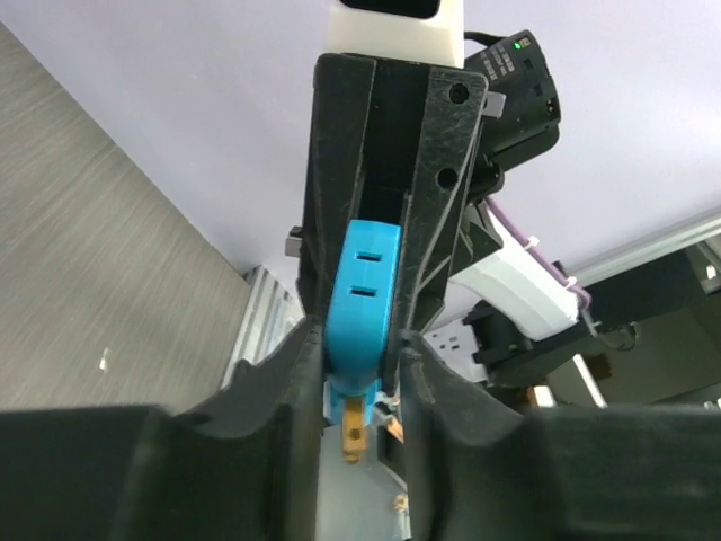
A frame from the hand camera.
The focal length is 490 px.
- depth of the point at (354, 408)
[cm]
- Depth: 14.7 cm.
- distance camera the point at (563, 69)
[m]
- Roughly 0.657 m from the viewpoint.
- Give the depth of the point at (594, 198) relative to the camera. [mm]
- It's 782 mm away.
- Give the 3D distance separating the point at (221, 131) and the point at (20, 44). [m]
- Just about 0.254 m.
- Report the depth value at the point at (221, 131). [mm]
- The depth is 729 mm.
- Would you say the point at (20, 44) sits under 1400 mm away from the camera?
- yes
